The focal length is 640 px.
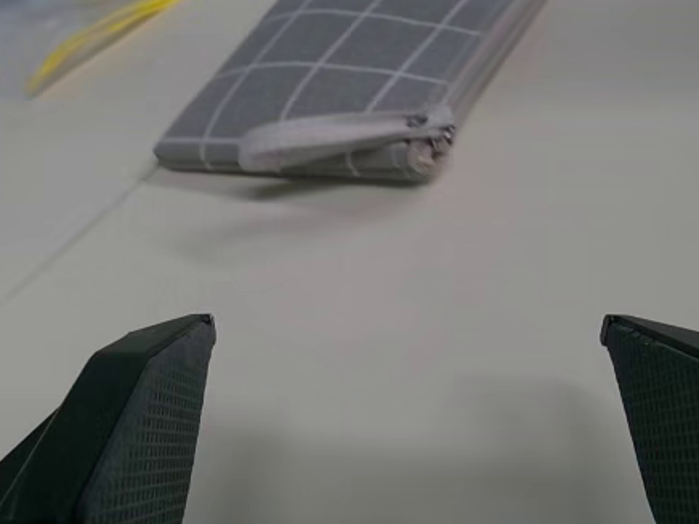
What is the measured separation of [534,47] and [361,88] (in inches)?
3.18

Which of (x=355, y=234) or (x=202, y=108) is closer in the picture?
(x=355, y=234)

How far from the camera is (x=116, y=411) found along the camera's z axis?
0.067 metres

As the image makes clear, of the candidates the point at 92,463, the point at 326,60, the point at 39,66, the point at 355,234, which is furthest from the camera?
the point at 39,66

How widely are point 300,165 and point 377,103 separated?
1.37 inches

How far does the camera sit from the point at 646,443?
0.089 metres

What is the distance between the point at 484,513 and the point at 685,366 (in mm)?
53

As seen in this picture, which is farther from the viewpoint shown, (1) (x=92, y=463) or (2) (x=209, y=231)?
(2) (x=209, y=231)

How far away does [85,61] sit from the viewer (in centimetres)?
41.8

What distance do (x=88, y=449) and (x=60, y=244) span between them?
0.208 m

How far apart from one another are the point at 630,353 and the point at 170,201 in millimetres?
197

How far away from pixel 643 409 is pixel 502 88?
0.587ft

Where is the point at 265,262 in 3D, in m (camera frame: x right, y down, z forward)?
(-0.027, 0.000, 0.204)

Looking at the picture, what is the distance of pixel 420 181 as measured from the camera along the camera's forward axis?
0.213 metres

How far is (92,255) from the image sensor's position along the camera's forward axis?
0.237 m

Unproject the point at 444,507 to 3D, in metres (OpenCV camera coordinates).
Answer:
(0.018, 0.047, 0.120)

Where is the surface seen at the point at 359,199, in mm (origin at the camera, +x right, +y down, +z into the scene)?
(4, -21, 215)

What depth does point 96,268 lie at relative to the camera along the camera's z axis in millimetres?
229

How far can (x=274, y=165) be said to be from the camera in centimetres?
21.7

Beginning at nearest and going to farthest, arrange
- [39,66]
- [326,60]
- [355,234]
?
[355,234] → [326,60] → [39,66]

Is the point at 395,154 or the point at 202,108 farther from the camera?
the point at 202,108

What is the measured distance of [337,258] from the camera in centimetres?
19.5

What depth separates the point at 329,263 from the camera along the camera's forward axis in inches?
7.64
